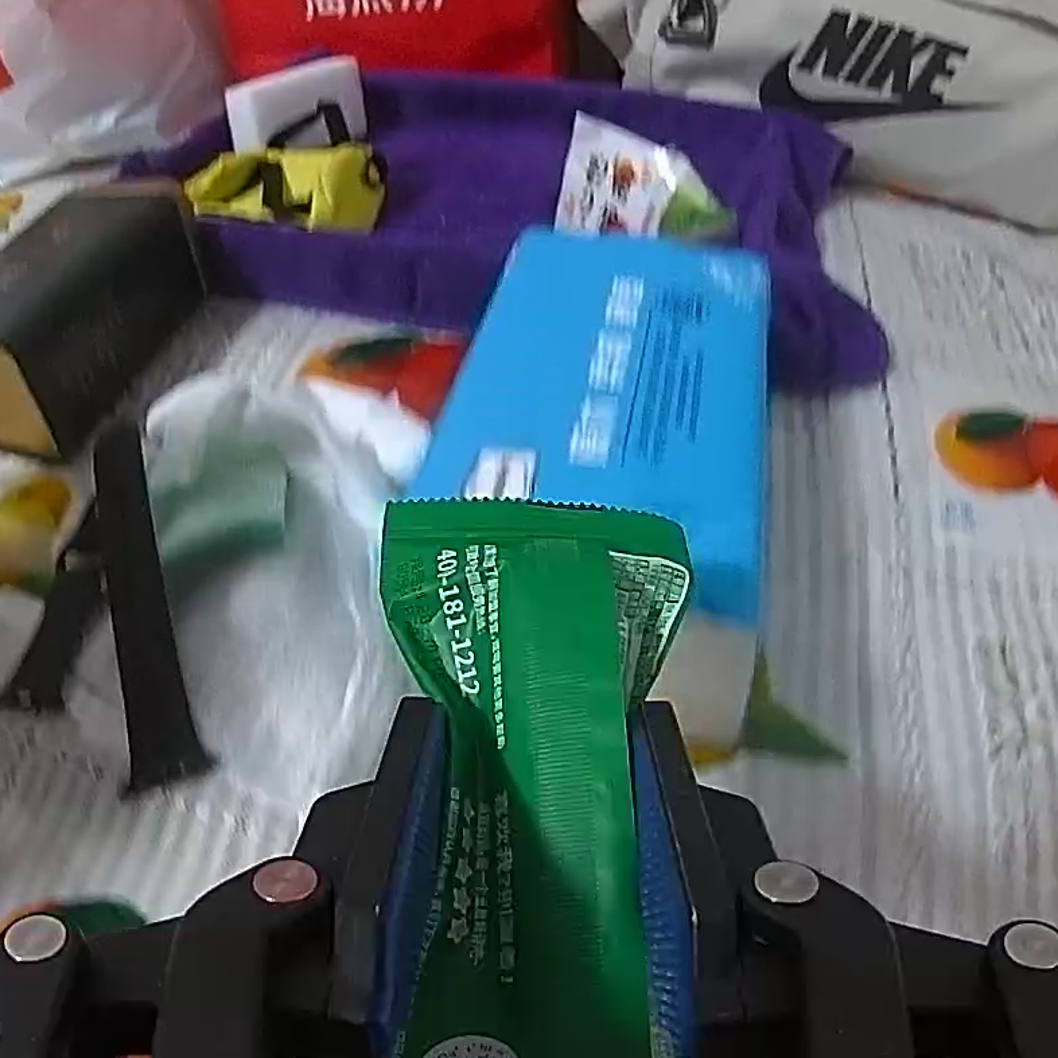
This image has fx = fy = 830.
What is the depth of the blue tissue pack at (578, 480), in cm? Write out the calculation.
Physical size ≈ 8.6 cm
Edge pixels: (418, 469), (767, 494)
Apparent size = √((767 - 418)² + (494 - 469)²) = 350 px
Depth = focal length × physical size / apparent size = 830 × 8.6 / 350 = 20.4 cm
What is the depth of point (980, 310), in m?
0.345
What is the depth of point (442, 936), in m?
0.100
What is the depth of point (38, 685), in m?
0.220
